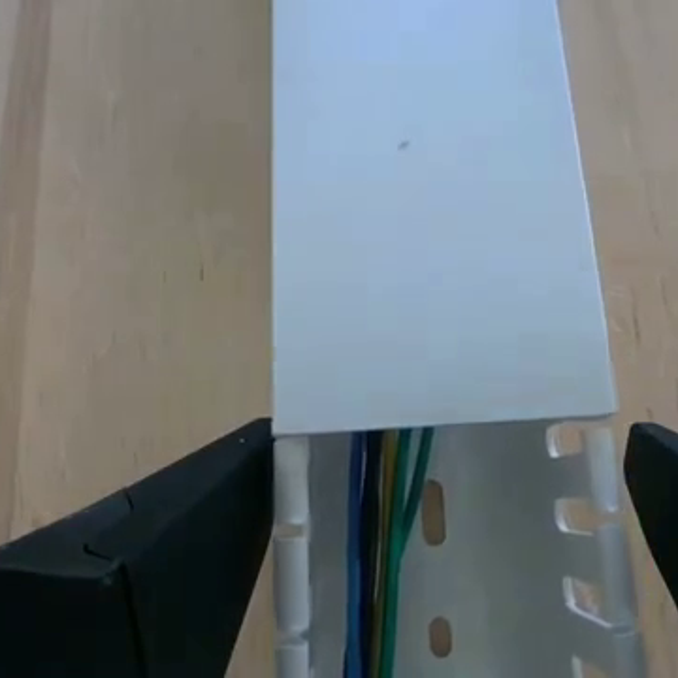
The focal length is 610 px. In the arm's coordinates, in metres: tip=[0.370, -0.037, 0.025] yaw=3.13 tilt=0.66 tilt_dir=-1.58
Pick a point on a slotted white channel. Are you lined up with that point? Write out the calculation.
Slotted white channel: at (548, 603)
Where the gripper would land if lowered vertically: (458, 450)
Offset right in the image ≈ 0.019 m
Offset up in the image ≈ -0.028 m
Image right, in the arm's axes = (cos(yaw), sin(yaw)) = (cos(3.13), sin(3.13)) = (-1.000, 0.012)
Image up, in the arm's axes = (-sin(yaw), cos(yaw)) = (-0.012, -1.000)
Move = offset right · image right + offset up · image up = 0.019 · (-1.000, 0.012) + (-0.028) · (-0.012, -1.000) = (-0.019, 0.028) m
Target = tip + move = (0.370, -0.037) + (-0.019, 0.028) = (0.351, -0.009) m
Length of the move = √((-0.019)² + 0.028²) = 0.034 m
Lined up (within 0.02 m)? 0.034 ≥ 0.02, so no
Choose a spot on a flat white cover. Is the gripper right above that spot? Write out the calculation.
Flat white cover: at (426, 209)
Where the gripper would land if lowered vertically: (458, 450)
Offset right in the image ≈ -0.006 m
Offset up in the image ≈ 0.035 m
Image right, in the arm's axes = (cos(yaw), sin(yaw)) = (cos(3.13), sin(3.13)) = (-1.000, 0.012)
Image up, in the arm's axes = (-sin(yaw), cos(yaw)) = (-0.012, -1.000)
Move = offset right · image right + offset up · image up = -0.006 · (-1.000, 0.012) + 0.035 · (-0.012, -1.000) = (0.006, -0.035) m
Target = tip + move = (0.370, -0.037) + (0.006, -0.035) = (0.376, -0.072) m
Length of the move = √(0.006² + (-0.035)²) = 0.036 m
Lined up (within 0.02 m)? 0.036 ≥ 0.02, so no
